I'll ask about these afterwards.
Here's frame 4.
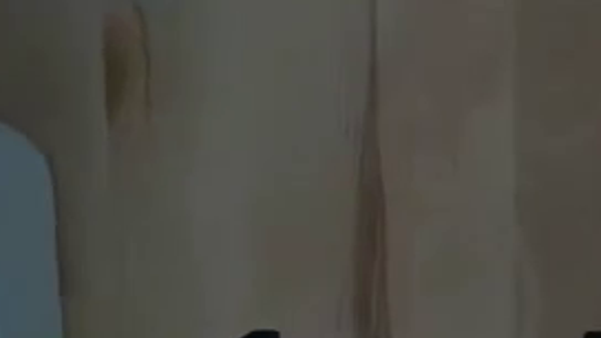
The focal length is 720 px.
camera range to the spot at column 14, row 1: 25.7 cm
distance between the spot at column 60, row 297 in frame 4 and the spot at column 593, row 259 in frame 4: 18.5 cm
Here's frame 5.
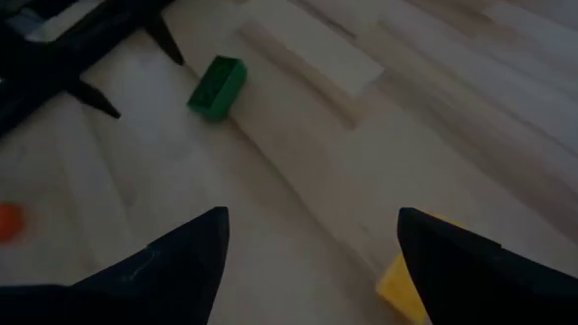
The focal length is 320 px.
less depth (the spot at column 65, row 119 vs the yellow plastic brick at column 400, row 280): the yellow plastic brick at column 400, row 280
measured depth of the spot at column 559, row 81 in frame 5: 24.0 cm
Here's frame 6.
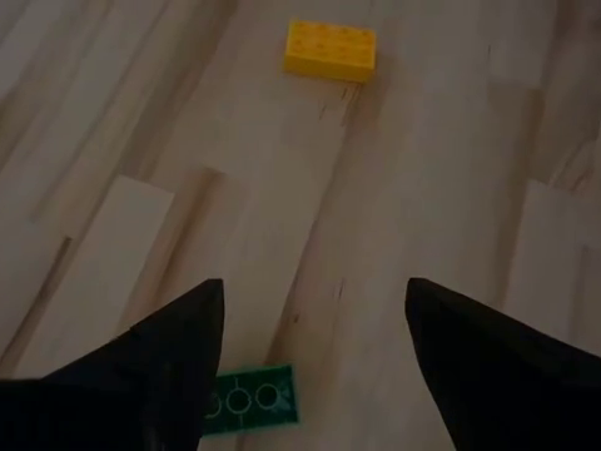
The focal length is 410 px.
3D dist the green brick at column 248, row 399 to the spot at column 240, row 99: 20.0 cm
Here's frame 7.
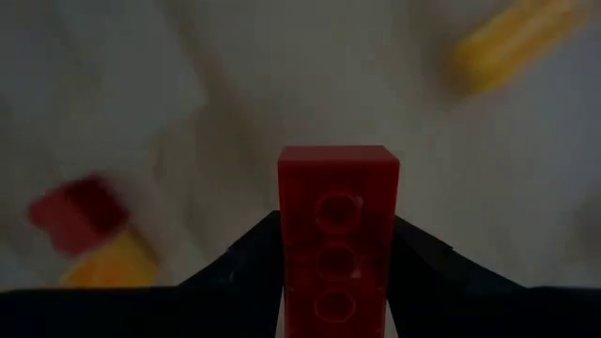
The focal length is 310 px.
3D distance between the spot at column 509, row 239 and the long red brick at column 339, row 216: 18.0 cm
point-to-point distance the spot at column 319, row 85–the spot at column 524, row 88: 12.6 cm
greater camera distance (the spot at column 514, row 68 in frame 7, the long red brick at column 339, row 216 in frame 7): the spot at column 514, row 68 in frame 7
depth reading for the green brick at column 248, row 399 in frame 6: 21.9 cm
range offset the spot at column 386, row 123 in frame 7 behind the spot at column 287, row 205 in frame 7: 9.4 cm
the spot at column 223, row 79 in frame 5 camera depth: 31.3 cm
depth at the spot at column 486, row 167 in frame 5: 23.0 cm
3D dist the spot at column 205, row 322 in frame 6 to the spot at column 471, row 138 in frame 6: 27.8 cm
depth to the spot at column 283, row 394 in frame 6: 22.2 cm
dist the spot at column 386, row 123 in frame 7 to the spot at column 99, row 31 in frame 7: 16.1 cm
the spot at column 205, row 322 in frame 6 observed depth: 8.7 cm
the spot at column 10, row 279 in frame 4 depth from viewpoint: 21.3 cm
